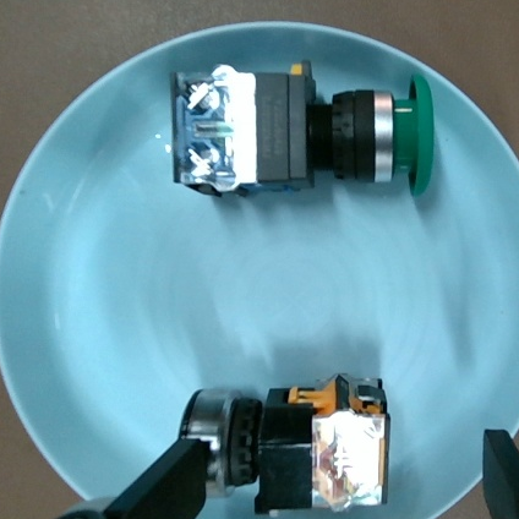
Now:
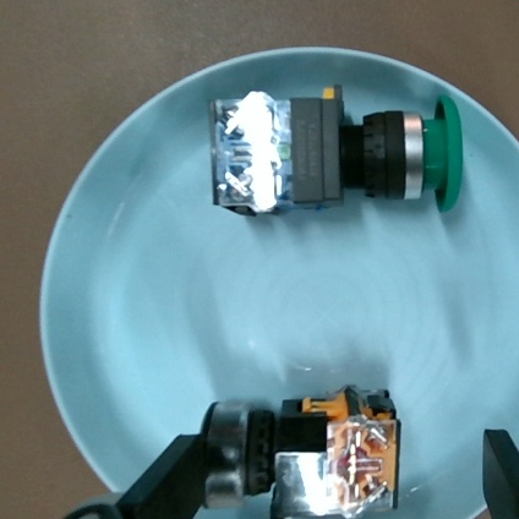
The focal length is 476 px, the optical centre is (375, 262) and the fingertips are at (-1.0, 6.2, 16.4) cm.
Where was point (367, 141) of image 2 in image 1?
[336, 120]
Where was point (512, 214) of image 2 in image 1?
[487, 201]
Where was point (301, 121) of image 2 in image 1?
[267, 97]
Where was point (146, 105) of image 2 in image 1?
[105, 78]
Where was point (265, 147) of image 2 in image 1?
[228, 123]
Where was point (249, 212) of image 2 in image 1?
[213, 191]
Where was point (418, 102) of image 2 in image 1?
[391, 81]
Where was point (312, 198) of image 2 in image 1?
[277, 178]
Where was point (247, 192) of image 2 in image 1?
[210, 170]
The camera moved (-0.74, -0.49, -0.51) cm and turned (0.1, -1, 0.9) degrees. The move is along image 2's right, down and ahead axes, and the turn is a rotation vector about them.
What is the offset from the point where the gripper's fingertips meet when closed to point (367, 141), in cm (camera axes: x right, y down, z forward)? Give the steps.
Match in image 1: (336, 120)
Lens distortion: small
With the camera's turn undone = (336, 120) rotated by (-0.1, 1, -0.9) degrees = (342, 122)
Shift in x = 342 - 367 = -25 px
Pixels from centre = 342 - 375 = -33 px
Depth = (focal length * move right - pixels from centre * move ahead) / shift = (476 * (-0.74) - (-33) * (-0.51)) / (-25) = (-352.24 - 16.83) / (-25) = -369.07 / (-25) = 14.8 cm
Right of the camera = (x - centre x) * depth / focal length = (367 - 375) * 14.8 / 476 = -0.2 cm
Down from the camera = (y - centre y) * depth / focal length = (141 - 262) * 14.8 / 476 = -3.8 cm
From the fingertips = (right, down, depth) - fingertips = (-0.2, -3.8, 14.8) - (-1.0, 6.2, 16.4) = (0.8, -10.0, -1.6) cm
Between the fingers? no
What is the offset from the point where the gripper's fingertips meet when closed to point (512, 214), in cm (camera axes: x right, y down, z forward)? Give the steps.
Match in image 1: (487, 201)
Lens distortion: small
With the camera's turn undone = (487, 201) rotated by (-0.1, 1, -0.9) degrees = (495, 200)
Shift in x = 495 - 512 = -17 px
Pixels from centre = 495 - 375 = 120 px
Depth = (focal length * move right - pixels from centre * move ahead) / shift = (476 * (-0.74) - 120 * (-0.51)) / (-17) = (-352.24 - (-61.2)) / (-17) = -291.04 / (-17) = 17.1 cm
Right of the camera = (x - centre x) * depth / focal length = (512 - 375) * 17.1 / 476 = 4.9 cm
Down from the camera = (y - centre y) * depth / focal length = (214 - 262) * 17.1 / 476 = -1.7 cm
From the fingertips = (right, down, depth) - fingertips = (4.9, -1.7, 17.1) - (-1.0, 6.2, 16.4) = (5.9, -7.9, 0.7) cm
Between the fingers? no
